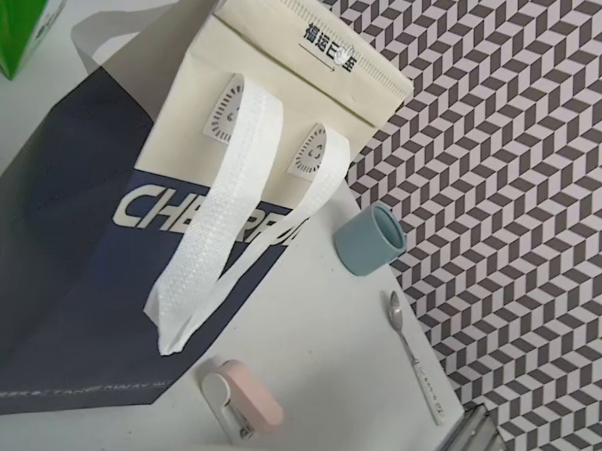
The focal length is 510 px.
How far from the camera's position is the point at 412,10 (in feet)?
2.605

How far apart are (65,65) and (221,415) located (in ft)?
1.085

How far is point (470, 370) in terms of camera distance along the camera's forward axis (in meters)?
0.778

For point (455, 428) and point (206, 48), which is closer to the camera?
point (206, 48)

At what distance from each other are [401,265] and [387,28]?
1.214 feet

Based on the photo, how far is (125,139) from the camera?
223mm

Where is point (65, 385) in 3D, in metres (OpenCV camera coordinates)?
(-0.133, 0.086, 0.304)

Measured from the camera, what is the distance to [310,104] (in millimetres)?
236

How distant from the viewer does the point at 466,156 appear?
2.495 ft

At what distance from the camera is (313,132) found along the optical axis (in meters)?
0.247

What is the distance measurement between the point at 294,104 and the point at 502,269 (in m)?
0.605

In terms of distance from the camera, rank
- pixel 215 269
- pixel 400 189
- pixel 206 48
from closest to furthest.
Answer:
1. pixel 206 48
2. pixel 215 269
3. pixel 400 189

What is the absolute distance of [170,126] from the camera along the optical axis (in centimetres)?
21.4

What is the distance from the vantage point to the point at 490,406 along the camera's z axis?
76.1 centimetres

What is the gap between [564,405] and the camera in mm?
701

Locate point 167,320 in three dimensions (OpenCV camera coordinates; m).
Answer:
(-0.057, 0.040, 0.231)

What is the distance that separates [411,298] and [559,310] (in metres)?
0.226

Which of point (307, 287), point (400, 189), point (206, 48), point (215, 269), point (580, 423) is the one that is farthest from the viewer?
point (400, 189)

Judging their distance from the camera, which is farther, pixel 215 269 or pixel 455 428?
pixel 455 428

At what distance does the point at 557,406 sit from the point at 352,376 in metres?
0.346

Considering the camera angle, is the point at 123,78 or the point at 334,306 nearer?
the point at 123,78

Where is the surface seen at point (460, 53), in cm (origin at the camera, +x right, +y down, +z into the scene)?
(25.1, -24.9, 75.4)

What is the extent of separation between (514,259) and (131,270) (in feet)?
2.062
